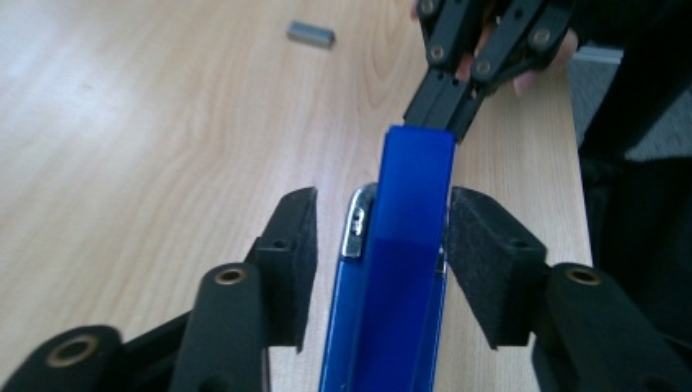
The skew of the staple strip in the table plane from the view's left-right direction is 21°.
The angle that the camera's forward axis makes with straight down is 28°.
